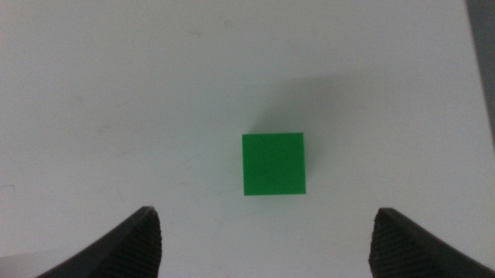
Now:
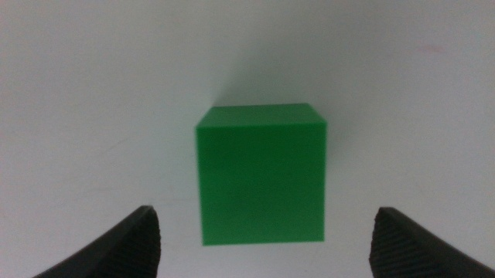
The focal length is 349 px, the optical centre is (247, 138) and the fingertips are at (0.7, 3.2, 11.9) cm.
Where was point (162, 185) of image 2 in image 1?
[216, 182]
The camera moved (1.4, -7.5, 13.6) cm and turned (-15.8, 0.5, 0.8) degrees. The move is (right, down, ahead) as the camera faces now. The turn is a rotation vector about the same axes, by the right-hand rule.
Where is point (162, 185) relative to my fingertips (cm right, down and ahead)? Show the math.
In image 1: (216, 182)
Lens distortion: small
Without the rotation = (216, 182) rotated by (15.8, -0.5, -0.8) degrees = (213, 86)
Parallax in y = 86 - 185 = -99 px
Pixels from centre = 86 - 138 = -52 px
Depth = (focal length * move down - pixels from centre * move ahead) / parallax = (349 * (-7.5) - (-52) * 13.6) / (-99) = (-2617.5 - (-707.2)) / (-99) = -1910.3 / (-99) = 19.3 cm
Right of the camera = (x - centre x) * depth / focal length = (162 - 247) * 19.3 / 349 = -4.7 cm
Down from the camera = (y - centre y) * depth / focal length = (185 - 138) * 19.3 / 349 = 2.6 cm
Offset = (right, down, depth) - fingertips = (-4.7, 2.6, 19.3) - (0.7, 3.2, 11.9) = (-5.4, -0.6, 7.4) cm
If I closed now, would that point be between the fingertips? no
